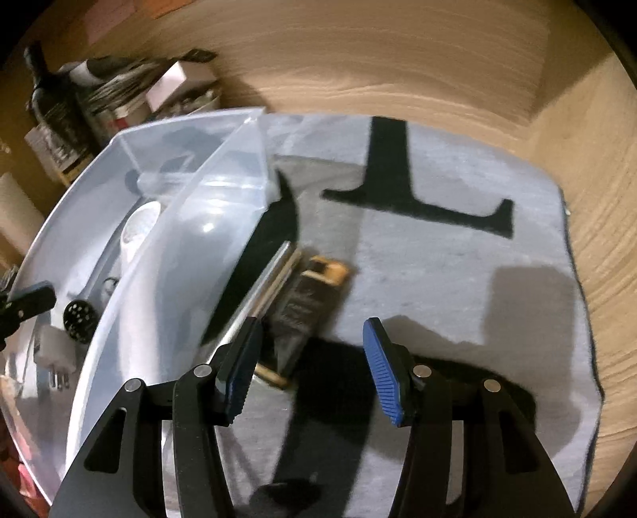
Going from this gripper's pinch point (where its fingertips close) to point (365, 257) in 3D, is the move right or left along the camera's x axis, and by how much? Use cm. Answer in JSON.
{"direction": "right", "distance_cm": 3.3}

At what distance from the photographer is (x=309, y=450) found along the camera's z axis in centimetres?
9.7

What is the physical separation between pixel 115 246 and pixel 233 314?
0.15 meters

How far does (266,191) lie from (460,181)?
0.17 metres

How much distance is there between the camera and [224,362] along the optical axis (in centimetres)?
8.0

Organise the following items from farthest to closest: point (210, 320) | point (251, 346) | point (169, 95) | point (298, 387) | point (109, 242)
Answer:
point (169, 95)
point (109, 242)
point (210, 320)
point (298, 387)
point (251, 346)

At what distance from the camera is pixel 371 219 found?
0.17 meters

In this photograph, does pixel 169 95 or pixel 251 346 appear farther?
pixel 169 95

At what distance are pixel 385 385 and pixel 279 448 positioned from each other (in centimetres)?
7.0

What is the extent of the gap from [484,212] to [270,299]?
18.4cm

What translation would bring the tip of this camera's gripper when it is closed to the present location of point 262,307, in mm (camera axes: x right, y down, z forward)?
(-28, -13, 2)

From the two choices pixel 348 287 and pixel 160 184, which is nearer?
pixel 348 287

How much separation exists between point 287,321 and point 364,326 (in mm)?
41

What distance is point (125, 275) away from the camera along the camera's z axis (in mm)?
71

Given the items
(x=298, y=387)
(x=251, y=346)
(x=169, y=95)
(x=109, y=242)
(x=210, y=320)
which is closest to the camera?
(x=251, y=346)

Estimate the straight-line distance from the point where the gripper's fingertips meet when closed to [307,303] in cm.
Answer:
1.6

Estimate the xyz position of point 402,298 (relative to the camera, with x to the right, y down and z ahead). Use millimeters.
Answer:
(54, 20, 139)

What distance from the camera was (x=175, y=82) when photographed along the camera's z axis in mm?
202

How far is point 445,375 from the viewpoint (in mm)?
111

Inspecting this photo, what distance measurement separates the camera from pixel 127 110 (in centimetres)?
20.5

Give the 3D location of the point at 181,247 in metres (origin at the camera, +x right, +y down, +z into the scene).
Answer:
(-0.060, -0.008, 0.102)

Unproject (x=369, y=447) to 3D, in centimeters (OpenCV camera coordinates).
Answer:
(2.9, 9.1, 9.6)

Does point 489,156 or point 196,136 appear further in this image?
point 489,156

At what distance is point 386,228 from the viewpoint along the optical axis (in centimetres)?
16.7

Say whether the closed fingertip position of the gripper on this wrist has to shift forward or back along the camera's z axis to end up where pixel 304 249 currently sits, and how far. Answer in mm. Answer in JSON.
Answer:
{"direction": "forward", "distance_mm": 33}

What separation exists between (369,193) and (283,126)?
137 mm

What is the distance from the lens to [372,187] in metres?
0.19
